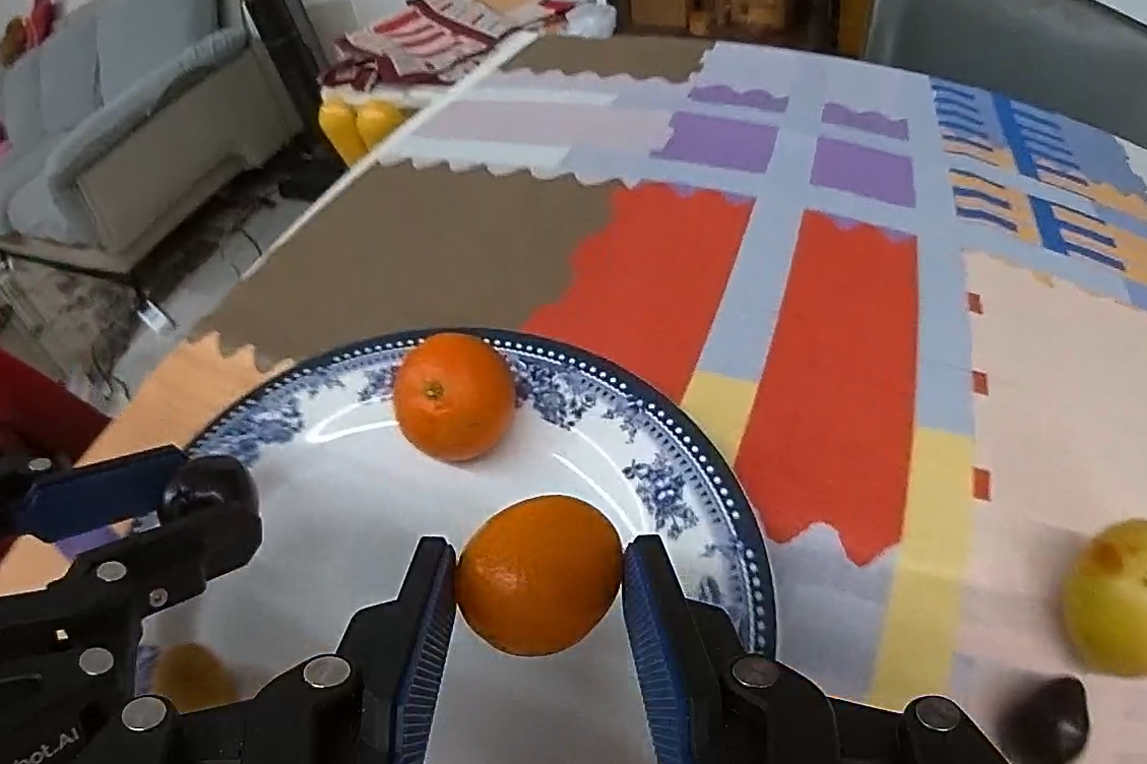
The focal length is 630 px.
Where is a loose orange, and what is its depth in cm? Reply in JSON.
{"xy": [452, 395], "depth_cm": 19.0}
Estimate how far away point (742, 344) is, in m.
0.233
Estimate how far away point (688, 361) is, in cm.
23.1
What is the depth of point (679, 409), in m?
0.198
